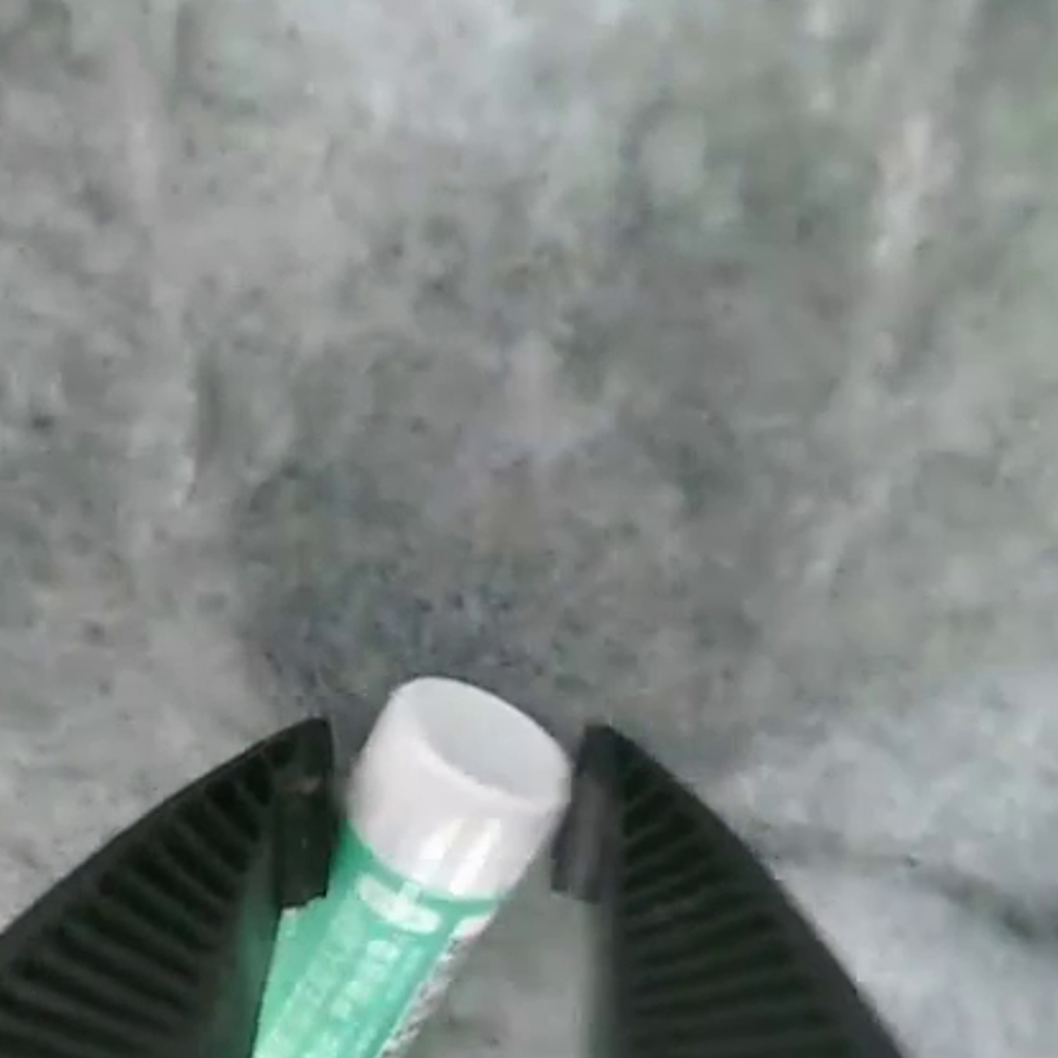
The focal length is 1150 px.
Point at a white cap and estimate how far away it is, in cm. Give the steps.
Location: (434, 842)
Edges: (365, 744), (550, 836)
Apparent size = sqrt((550 - 365)**2 + (836 - 744)**2) = 207 px
Actual size ~ 2.2 cm
Distance = focal length * actual size / apparent size = 1150 * 2.2 / 207 = 12.2 cm
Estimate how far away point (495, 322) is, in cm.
11.1
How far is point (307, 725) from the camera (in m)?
0.13
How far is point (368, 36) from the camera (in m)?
0.10
